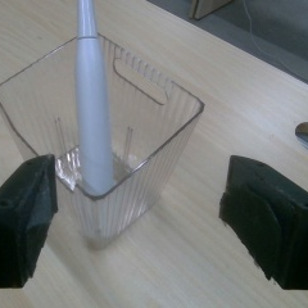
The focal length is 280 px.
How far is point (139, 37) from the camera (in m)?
0.407
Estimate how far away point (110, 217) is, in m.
0.177
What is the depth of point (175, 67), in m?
0.372
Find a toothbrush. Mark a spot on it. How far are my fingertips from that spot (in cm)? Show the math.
Where the fingertips would meet: pixel (136, 170), depth: about 11.2 cm
Toothbrush: pixel (94, 128), depth: about 20.3 cm
Ahead = object depth - fingertip depth = 20.3 - 11.2 = 9.1 cm
Right of the fingertips: about -2.4 cm
Down from the fingertips: about -2.5 cm
Straight-line distance = sqrt(ahead^2 + right^2 + down^2) = sqrt(9.1^2 + (-2.4)^2 + (-2.5)^2) = 9.7 cm
